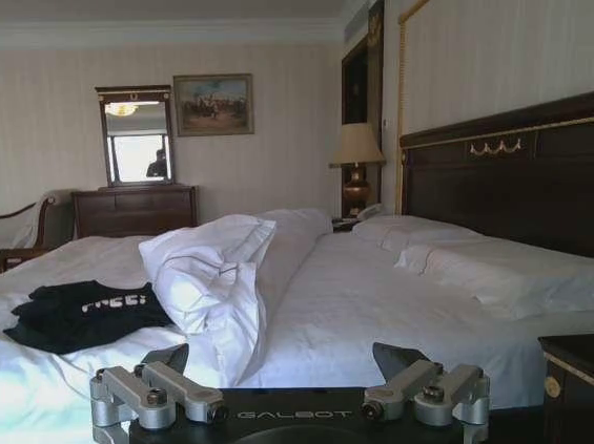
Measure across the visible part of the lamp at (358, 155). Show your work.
Actual size ≈ 57.6 cm
Opposite edges: (346, 199), (368, 124)
Size in the image = √((368 - 346)² + (199 - 124)²) = 78 px
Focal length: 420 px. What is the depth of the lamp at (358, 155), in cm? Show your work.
Depth = focal length · actual size / size in the image = 420 · 57.6 / 78 = 310.2 cm
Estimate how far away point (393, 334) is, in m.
1.01
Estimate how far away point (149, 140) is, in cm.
420.3
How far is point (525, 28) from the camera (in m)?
1.64
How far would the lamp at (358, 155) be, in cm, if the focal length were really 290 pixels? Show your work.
Depth = focal length · actual size / size in the image = 290 · 57.6 / 78 = 214.2 cm
